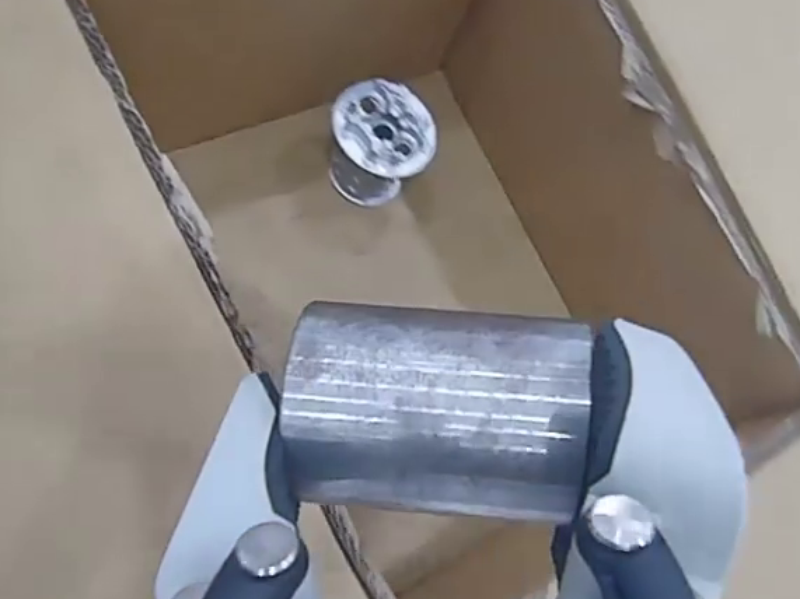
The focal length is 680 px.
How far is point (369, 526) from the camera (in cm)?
38.2
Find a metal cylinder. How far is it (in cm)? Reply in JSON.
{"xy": [404, 407], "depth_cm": 10.8}
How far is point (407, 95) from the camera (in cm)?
38.1
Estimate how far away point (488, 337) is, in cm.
11.3
